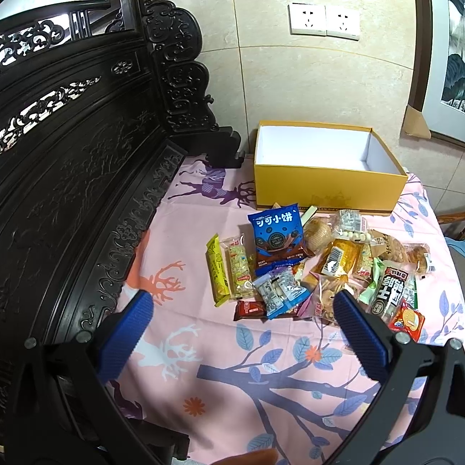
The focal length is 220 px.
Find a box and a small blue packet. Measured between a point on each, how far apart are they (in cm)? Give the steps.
Box: pixel (340, 177), depth: about 38.0 cm
Small blue packet: pixel (278, 233), depth: about 36.8 cm
Gap across the image: about 16.4 cm
Depth gap = 38.0 - 36.8 = 1.2 cm
Total distance = sqrt(gap across the image^2 + depth gap^2) = sqrt(16.4^2 + 1.2^2) = 16.4 cm
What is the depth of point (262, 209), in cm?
48.1
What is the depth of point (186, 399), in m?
0.247
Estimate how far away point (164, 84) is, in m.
0.429
